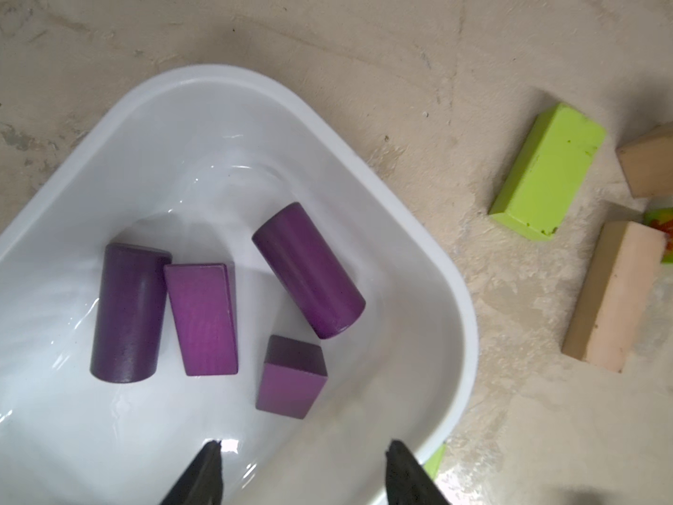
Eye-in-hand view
What gripper opening do I need for the oblong purple bar, in inches? Round it.
Answer:
1 inch.
What would a ruler say the purple cylinder is, lengthwise, in inches? Round it.
Answer:
2 inches.
Quick one: depth of the short purple block, in inches? Round it.
Answer:
6 inches.
Along the viewing direction, how far away is the oblong purple bar, in inches? Round it.
Answer:
6 inches.
